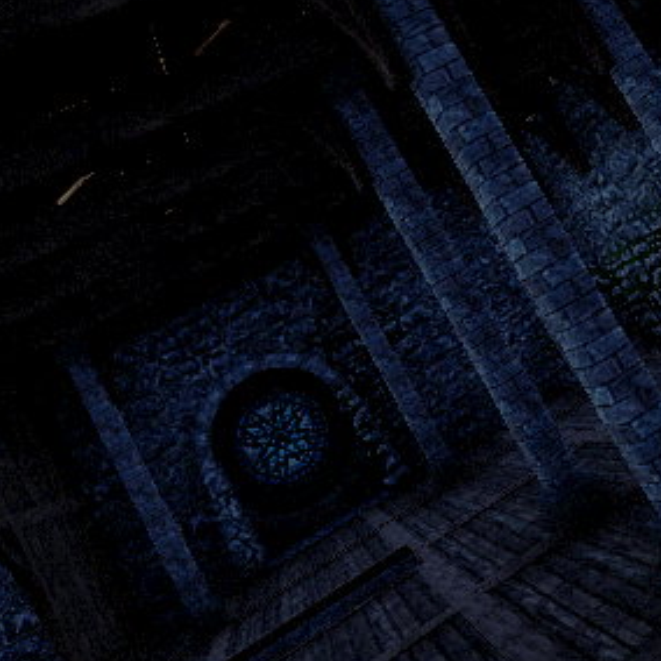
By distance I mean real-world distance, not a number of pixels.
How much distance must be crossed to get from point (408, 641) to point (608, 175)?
1036cm

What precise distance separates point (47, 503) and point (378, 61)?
10.6m

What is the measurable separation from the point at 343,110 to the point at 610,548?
5.03m

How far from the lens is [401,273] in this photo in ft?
55.0

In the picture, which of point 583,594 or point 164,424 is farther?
point 164,424

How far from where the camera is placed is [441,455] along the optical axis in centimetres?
1353

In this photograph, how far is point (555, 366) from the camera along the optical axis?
1670cm

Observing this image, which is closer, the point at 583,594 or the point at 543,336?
the point at 583,594

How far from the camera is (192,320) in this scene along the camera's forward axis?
16.4 metres

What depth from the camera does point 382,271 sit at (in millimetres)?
16738

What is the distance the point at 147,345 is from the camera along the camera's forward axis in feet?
53.3

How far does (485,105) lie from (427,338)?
1149cm

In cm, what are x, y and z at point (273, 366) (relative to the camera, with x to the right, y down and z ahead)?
(-112, 69, 1624)

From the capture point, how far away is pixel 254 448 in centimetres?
1723

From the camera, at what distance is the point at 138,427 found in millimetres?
16032

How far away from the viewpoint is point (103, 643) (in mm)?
12734

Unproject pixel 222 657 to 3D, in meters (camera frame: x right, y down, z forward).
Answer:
(-1.39, 4.41, 10.96)

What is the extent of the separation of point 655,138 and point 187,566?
9.88m

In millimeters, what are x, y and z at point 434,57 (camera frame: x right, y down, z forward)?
(779, -2046, 5318)

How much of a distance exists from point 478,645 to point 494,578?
4.08 feet
